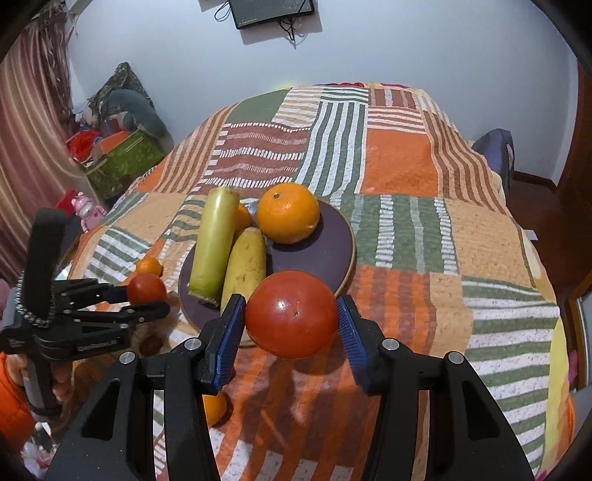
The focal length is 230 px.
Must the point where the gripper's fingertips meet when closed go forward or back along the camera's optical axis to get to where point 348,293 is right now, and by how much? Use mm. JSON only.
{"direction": "forward", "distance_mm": 57}

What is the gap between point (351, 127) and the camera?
37.5 cm

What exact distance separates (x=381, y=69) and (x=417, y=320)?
4.000 feet

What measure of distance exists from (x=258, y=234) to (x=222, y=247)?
4.3 cm

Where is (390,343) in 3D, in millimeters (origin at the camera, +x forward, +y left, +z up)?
(74, -38, -36)

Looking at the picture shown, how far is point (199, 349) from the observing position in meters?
0.074

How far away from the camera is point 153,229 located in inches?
13.61

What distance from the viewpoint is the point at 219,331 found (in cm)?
8.5

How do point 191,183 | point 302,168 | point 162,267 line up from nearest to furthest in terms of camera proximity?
point 162,267, point 302,168, point 191,183

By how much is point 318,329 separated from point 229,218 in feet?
0.475

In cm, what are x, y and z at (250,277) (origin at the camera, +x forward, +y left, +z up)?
(18.0, 3.1, -2.5)

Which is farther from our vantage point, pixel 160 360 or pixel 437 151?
pixel 437 151

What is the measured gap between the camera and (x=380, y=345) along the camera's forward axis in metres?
0.074

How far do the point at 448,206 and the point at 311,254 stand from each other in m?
0.183

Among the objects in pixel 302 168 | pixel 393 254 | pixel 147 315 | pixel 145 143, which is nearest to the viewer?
pixel 147 315

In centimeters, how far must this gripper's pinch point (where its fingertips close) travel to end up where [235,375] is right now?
8.5

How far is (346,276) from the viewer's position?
182 mm

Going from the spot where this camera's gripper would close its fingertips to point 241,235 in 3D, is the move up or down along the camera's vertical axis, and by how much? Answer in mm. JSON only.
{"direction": "up", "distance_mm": 47}

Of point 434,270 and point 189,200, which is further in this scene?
point 189,200

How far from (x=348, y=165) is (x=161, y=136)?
1.508 meters

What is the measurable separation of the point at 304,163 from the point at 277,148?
7.1cm

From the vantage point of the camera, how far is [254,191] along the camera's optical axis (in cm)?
35.8

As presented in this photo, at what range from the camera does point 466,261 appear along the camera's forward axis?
0.178m

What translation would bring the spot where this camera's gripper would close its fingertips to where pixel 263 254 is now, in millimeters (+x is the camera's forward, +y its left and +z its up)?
(83, 25, 28)

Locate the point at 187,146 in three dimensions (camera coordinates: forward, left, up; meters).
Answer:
(0.449, 0.231, 0.224)

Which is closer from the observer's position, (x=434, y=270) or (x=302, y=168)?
(x=434, y=270)

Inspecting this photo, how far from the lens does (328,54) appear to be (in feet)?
2.725
